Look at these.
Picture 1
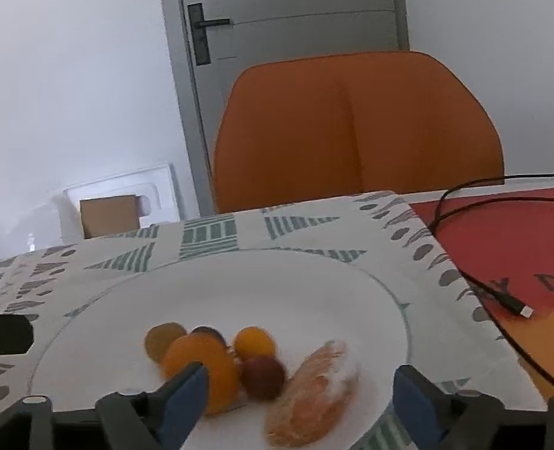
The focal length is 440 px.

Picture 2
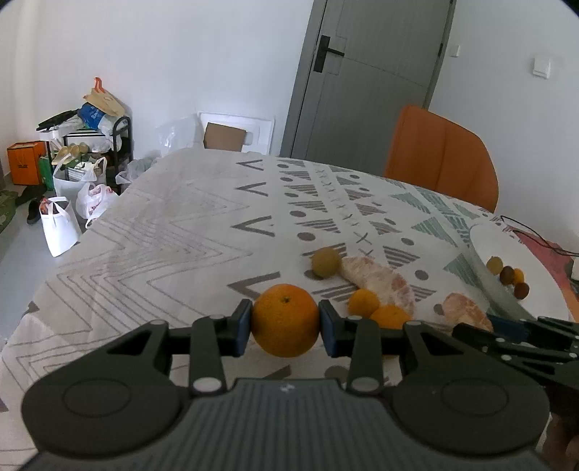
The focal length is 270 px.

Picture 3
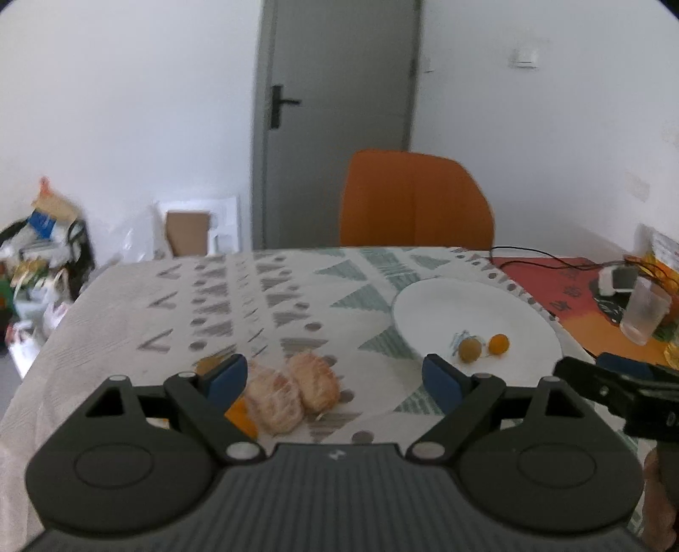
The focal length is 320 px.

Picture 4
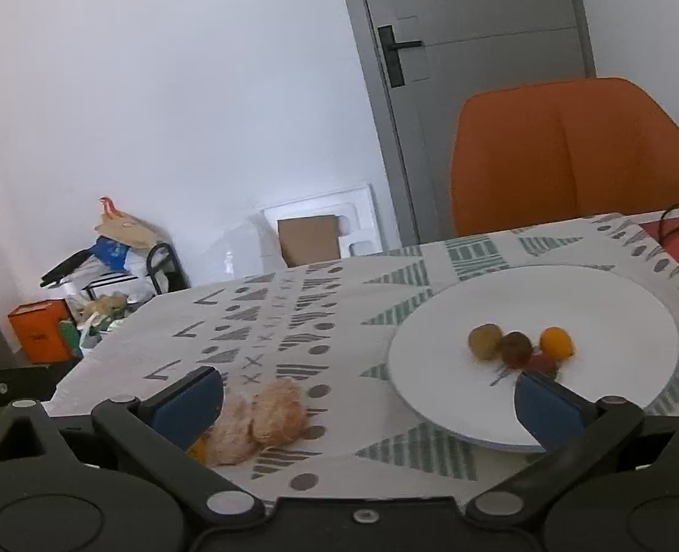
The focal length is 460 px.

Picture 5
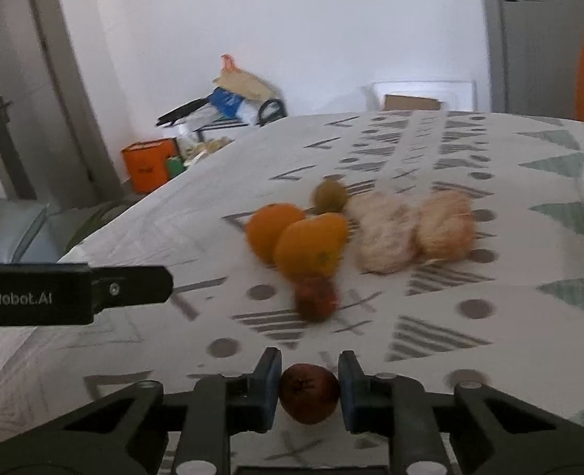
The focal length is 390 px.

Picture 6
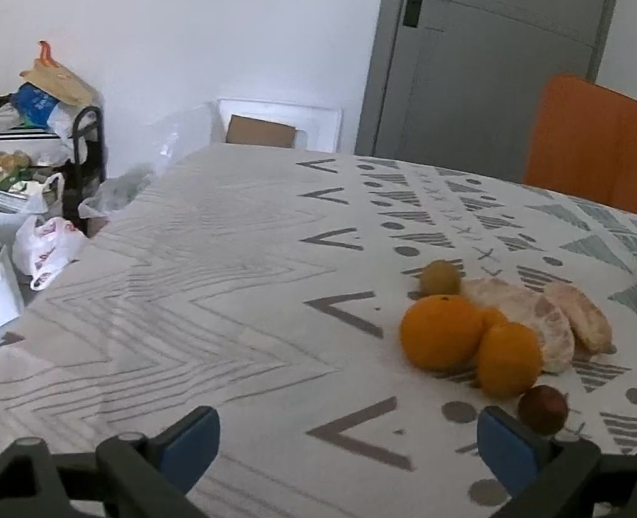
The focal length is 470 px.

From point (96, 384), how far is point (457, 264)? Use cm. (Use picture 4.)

About 42.5 centimetres.

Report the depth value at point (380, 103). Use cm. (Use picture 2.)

About 143.7 centimetres from the camera.

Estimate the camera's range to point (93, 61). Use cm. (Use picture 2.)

It's 109.4 centimetres away.

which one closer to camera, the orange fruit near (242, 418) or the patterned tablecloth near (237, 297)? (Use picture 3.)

Closer: the orange fruit

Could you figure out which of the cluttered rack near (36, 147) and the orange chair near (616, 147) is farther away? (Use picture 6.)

The cluttered rack is the farther one.

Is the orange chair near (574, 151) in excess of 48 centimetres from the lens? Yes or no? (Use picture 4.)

yes

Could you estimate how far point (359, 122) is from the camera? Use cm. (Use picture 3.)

Estimated at 154.5 centimetres.

